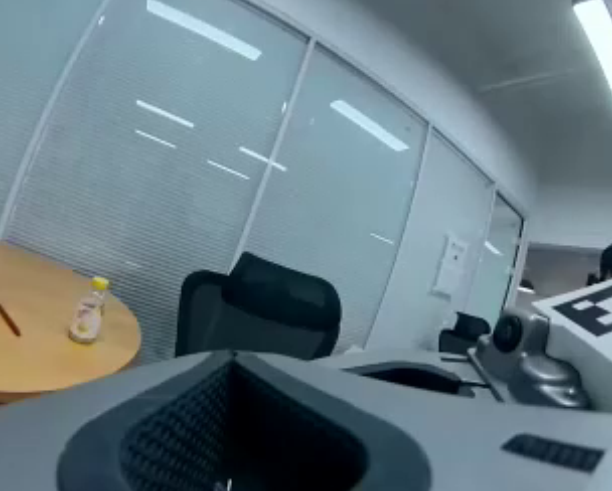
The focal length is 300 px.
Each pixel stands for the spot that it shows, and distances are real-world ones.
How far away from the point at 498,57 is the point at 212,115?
2.91 metres

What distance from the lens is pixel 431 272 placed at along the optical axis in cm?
235.0

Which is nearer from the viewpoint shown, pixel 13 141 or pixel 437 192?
pixel 13 141

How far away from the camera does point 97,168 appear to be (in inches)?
43.32

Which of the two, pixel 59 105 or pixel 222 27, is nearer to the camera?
pixel 59 105

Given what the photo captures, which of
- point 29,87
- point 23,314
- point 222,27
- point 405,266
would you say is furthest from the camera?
point 405,266

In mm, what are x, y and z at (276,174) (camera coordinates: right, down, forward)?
(-145, -372, 1554)

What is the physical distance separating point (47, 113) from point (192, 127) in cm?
67.9

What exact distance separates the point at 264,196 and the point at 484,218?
217.8 cm

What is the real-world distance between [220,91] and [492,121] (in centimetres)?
256.9

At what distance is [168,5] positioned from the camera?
1.12m

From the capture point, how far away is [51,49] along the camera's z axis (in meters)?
0.87

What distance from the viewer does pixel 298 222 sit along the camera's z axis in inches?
65.58

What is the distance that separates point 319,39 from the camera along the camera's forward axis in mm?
1562

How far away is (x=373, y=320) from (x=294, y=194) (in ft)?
3.40

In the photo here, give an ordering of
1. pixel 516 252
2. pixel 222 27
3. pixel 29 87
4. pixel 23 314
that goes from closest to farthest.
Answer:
pixel 23 314 < pixel 29 87 < pixel 222 27 < pixel 516 252

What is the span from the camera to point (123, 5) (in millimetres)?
1008

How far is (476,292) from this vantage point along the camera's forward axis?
9.201 ft

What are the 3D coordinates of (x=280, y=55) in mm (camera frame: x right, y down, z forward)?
(-101, -1042, 1480)

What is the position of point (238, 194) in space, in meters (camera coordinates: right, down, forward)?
(-0.330, -0.254, 1.466)

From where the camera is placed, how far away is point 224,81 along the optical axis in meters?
1.34

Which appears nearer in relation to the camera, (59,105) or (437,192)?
(59,105)

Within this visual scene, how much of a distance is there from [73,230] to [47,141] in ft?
1.38
